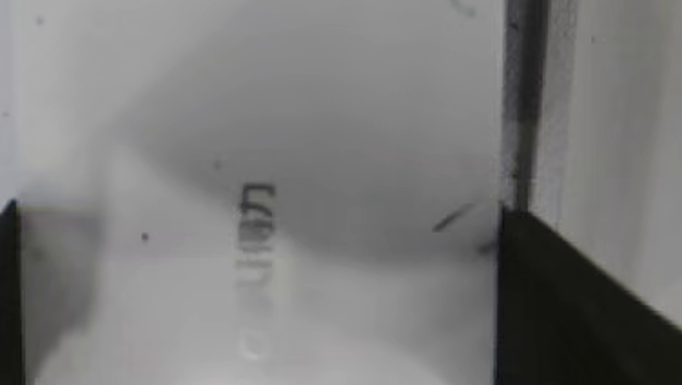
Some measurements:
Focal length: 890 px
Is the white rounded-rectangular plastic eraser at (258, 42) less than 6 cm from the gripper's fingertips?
Yes
